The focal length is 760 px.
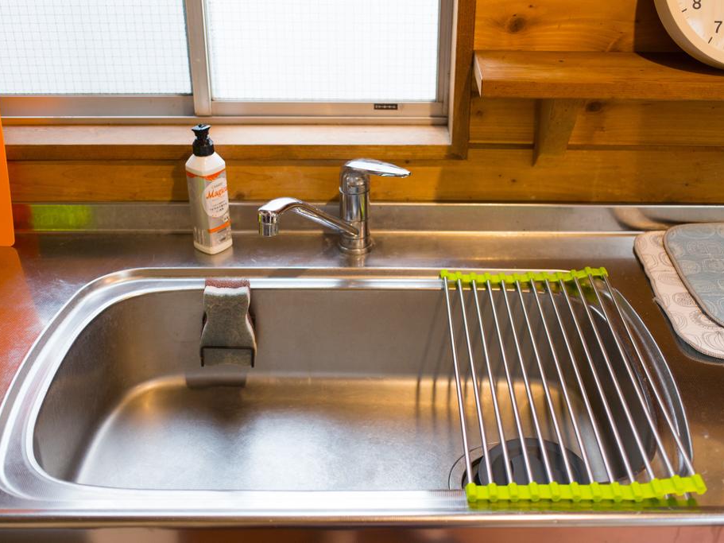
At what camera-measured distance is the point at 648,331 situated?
1.10m

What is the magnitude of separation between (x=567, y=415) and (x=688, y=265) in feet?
1.01

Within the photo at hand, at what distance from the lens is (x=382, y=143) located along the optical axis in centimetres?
132

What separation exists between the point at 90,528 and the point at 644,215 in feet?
3.42

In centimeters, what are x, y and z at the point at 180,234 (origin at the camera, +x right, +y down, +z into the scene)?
(-33, -7, 138)

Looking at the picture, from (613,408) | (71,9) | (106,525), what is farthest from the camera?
(71,9)

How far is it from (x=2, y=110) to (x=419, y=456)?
1.00 m

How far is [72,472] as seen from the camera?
109 centimetres

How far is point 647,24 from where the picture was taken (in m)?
1.23

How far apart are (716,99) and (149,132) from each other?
0.95 m

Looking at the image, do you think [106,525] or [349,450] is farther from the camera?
[349,450]

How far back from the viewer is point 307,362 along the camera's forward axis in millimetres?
1294

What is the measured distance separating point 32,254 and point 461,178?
0.76m

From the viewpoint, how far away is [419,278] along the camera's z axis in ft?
4.12

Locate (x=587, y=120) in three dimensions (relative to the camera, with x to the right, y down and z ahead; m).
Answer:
(0.38, -0.26, 1.30)

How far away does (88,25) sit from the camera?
1.36 meters

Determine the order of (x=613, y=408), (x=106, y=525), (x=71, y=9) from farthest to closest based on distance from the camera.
(x=71, y=9) > (x=613, y=408) > (x=106, y=525)

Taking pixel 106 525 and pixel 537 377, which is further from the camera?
pixel 537 377

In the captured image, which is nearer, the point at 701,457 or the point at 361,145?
the point at 701,457

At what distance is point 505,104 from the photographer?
1292 millimetres

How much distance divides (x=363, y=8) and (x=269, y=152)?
30cm

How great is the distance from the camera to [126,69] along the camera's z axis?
140 centimetres

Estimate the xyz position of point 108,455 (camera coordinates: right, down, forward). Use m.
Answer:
(-0.39, 0.28, 1.15)
